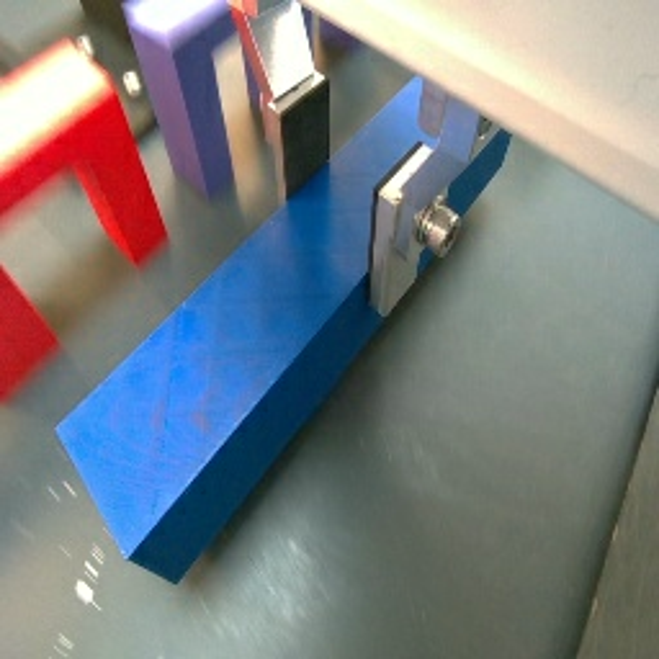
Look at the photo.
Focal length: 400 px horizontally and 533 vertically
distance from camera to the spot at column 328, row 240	5.1 inches
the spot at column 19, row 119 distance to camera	5.6 inches
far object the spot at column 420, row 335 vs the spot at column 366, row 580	the spot at column 420, row 335
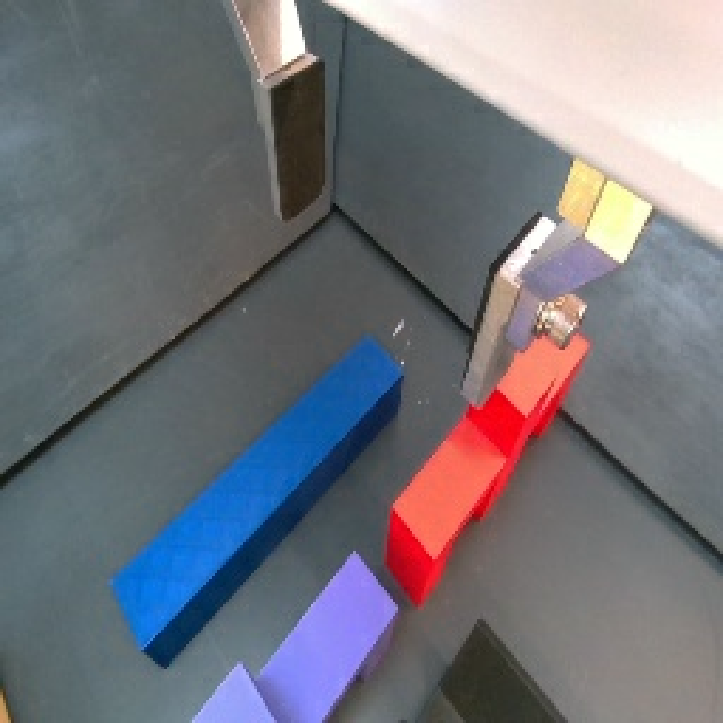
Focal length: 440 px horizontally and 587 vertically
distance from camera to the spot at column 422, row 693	9.9 inches
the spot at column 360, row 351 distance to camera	12.6 inches
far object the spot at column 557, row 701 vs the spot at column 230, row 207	the spot at column 230, row 207
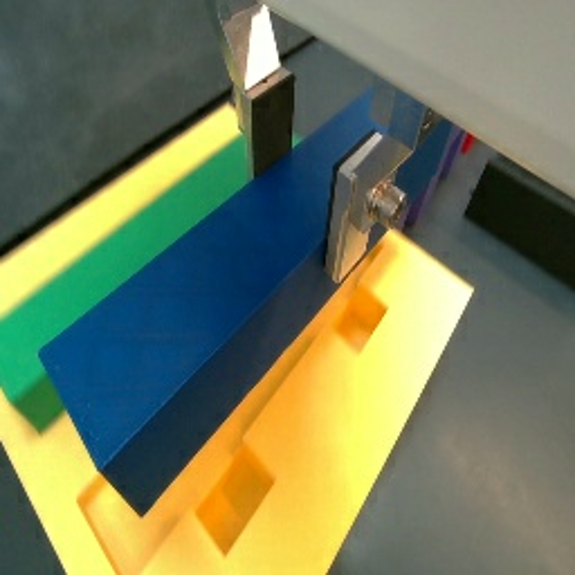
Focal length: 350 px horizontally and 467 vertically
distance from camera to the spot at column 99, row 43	12.9 inches
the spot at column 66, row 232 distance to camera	9.1 inches
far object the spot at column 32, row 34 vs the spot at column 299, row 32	the spot at column 299, row 32
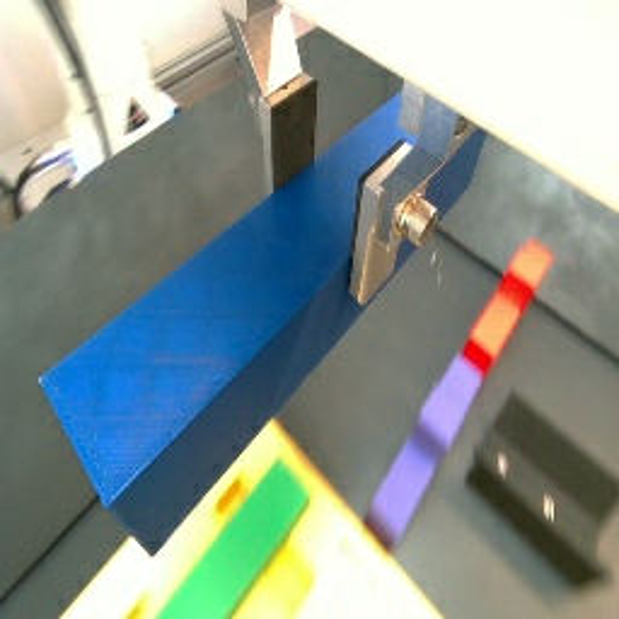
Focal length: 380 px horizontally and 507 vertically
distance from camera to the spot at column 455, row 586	14.0 inches
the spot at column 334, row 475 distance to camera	15.9 inches
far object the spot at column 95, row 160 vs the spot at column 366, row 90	the spot at column 366, row 90
